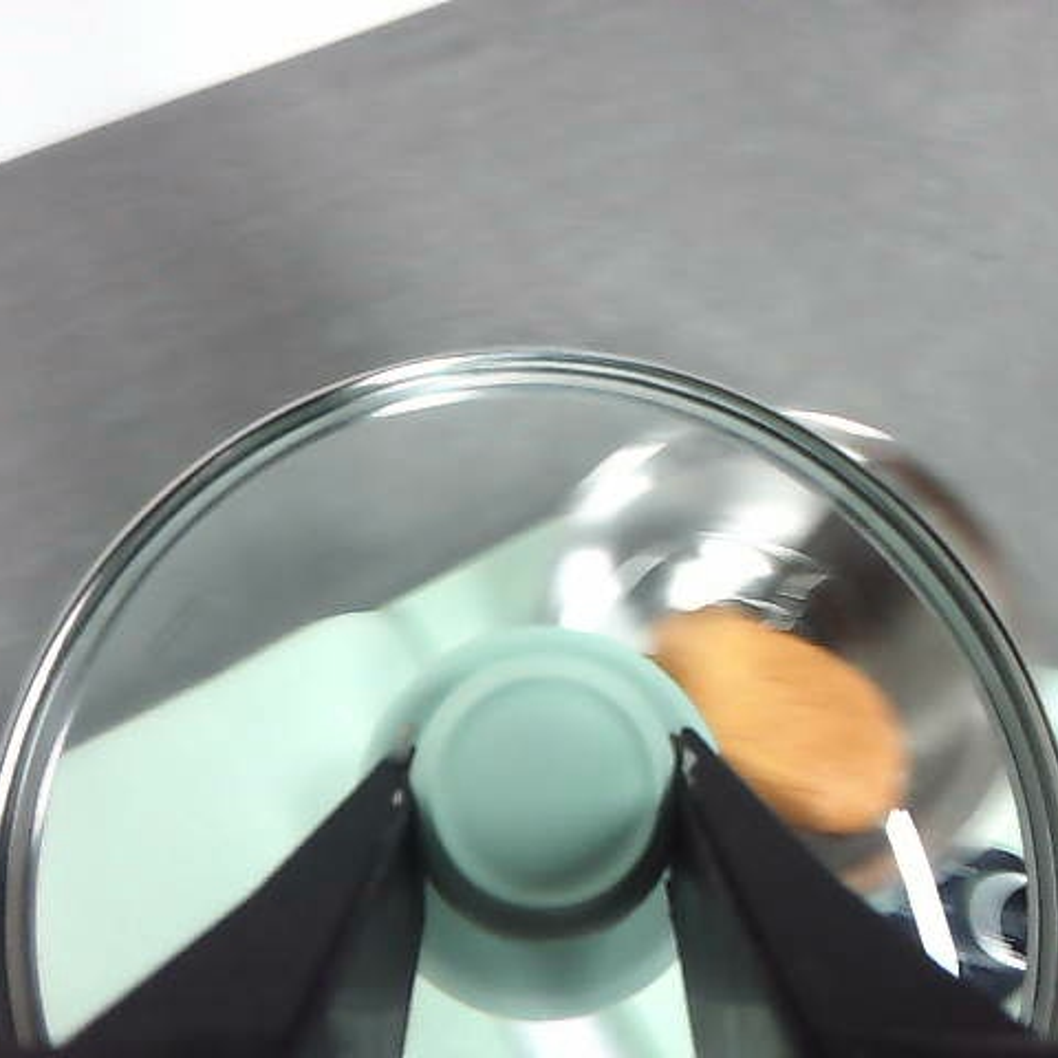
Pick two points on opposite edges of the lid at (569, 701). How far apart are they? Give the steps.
True size ≈ 15.4 cm
Edges: (20, 707), (1032, 696)
Size in the image = √((1032 − 20)² + (707 − 696)²) = 1012 px
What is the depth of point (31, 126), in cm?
49.8
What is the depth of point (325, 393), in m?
0.173
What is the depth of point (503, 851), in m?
0.103
